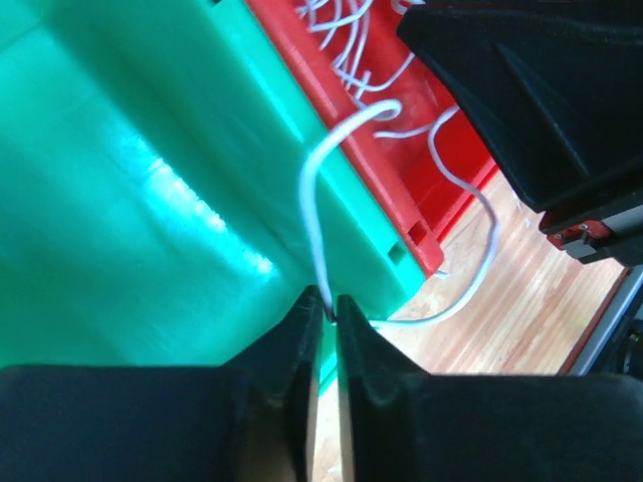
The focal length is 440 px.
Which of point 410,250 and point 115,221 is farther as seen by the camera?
point 115,221

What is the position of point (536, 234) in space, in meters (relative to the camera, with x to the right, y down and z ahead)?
(0.160, -0.005, 0.320)

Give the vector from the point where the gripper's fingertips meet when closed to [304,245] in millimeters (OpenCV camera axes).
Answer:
(-9, -18, 29)

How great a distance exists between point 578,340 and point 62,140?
41.5 cm

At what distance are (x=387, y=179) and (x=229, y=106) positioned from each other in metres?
0.050

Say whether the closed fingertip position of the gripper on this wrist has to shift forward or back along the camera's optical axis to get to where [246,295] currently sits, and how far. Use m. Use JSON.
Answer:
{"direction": "forward", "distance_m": 0.047}

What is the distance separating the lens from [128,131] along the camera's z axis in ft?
0.527

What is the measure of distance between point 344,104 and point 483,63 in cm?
4.9

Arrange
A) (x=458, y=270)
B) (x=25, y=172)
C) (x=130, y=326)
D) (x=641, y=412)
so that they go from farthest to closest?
(x=458, y=270) > (x=130, y=326) > (x=25, y=172) > (x=641, y=412)

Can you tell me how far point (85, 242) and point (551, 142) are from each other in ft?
0.533

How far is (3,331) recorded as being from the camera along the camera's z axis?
5.83 inches

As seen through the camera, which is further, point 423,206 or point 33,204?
point 423,206

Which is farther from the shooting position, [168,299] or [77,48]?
[168,299]

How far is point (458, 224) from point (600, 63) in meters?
0.166

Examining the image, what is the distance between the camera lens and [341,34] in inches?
7.81

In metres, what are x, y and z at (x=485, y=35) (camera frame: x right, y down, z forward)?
(0.048, -0.060, 0.126)

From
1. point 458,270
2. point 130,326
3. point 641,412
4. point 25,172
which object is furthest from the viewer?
point 458,270

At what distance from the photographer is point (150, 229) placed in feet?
0.558

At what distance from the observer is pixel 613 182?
0.120 meters

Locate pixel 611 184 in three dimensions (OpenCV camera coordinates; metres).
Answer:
(0.083, -0.016, 0.121)

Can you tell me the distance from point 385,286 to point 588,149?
74 mm

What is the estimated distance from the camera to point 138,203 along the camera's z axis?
166 millimetres

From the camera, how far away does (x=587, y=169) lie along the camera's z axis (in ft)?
0.410

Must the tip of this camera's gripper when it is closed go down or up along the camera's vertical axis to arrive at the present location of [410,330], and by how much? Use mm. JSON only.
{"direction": "down", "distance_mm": 35}

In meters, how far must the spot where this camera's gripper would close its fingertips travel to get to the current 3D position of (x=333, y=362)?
0.040

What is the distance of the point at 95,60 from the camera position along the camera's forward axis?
149 millimetres

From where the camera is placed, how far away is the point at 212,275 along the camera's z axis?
186 mm
